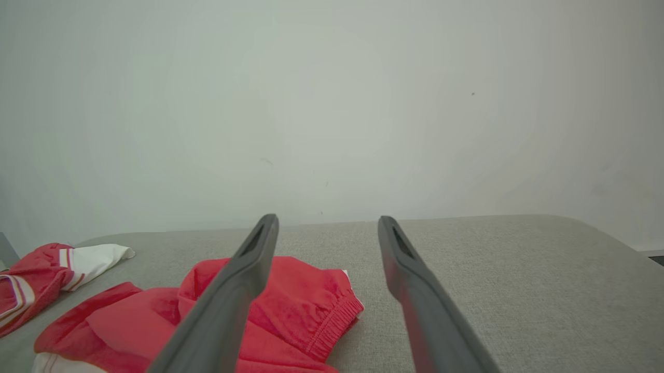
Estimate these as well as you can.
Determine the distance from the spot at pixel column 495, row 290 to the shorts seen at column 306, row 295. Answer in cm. roughly 20.3 centimetres
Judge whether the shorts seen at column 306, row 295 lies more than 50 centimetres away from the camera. no
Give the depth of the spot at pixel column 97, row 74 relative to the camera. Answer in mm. roughly 678 millimetres
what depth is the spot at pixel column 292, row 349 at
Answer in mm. roughly 188 millimetres
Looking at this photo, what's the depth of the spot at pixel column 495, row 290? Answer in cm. roughly 26.7 centimetres
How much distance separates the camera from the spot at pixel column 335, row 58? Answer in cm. roughly 59.1 centimetres
